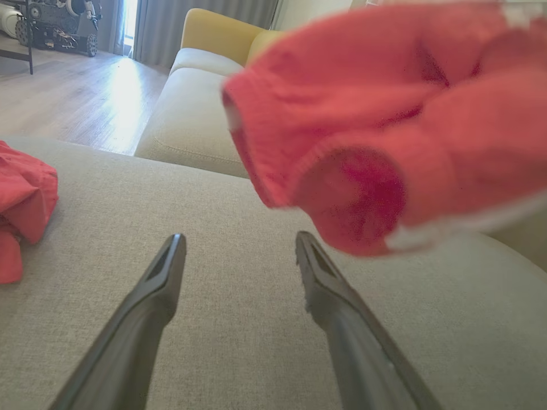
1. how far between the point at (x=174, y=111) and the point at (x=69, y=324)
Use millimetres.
655 millimetres
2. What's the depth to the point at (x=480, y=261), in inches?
18.9 inches
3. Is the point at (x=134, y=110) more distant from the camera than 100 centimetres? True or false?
true
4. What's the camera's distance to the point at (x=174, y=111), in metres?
0.720 metres
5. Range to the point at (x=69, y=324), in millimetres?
168 millimetres
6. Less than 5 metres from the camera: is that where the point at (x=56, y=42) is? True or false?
true
